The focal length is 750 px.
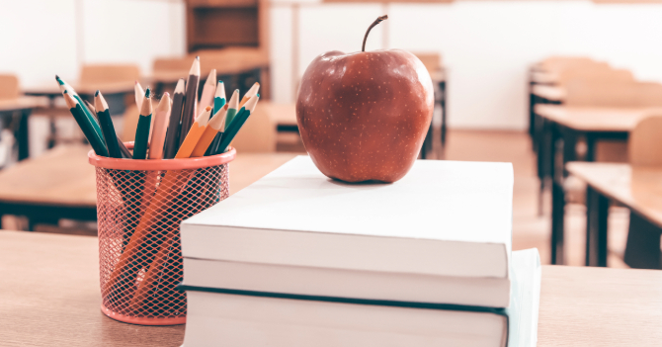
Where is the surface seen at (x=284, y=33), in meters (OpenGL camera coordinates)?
(-0.51, 1.52, -8.14)

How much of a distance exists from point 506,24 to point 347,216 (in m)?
7.58

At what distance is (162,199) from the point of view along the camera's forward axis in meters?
0.53

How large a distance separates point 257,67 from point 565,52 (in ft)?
10.2

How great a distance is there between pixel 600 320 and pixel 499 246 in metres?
0.23

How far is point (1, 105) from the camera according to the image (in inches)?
130

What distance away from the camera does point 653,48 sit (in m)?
7.48

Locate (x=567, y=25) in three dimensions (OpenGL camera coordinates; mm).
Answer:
(2369, 1484, -7549)

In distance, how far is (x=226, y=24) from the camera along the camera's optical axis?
824cm

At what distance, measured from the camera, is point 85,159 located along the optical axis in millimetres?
1887

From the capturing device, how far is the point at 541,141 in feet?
14.1

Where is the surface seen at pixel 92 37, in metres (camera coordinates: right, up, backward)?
(-1.93, 1.10, -6.05)

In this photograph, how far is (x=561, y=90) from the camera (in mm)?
4086

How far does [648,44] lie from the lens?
24.6 ft

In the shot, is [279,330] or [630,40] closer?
[279,330]

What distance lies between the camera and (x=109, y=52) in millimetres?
6350

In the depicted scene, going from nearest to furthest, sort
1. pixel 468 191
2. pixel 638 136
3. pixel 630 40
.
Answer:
pixel 468 191 → pixel 638 136 → pixel 630 40

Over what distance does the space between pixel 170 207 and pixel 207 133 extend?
6cm

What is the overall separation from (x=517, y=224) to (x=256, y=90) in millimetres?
3422

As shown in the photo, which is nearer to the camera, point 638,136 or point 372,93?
point 372,93

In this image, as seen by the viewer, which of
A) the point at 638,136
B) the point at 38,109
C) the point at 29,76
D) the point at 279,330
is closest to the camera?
the point at 279,330

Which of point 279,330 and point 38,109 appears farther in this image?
point 38,109

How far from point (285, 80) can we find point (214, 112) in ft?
25.5
